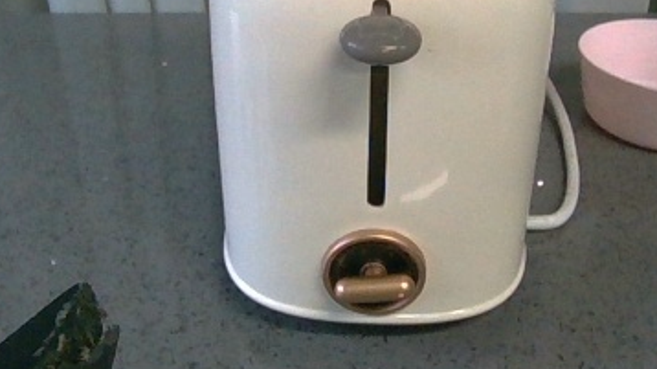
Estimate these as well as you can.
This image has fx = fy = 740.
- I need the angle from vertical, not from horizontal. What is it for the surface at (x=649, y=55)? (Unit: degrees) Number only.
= 25
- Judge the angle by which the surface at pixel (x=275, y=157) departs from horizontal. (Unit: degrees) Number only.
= 88
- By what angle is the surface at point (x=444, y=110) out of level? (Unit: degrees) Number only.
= 88
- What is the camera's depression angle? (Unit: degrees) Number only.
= 33
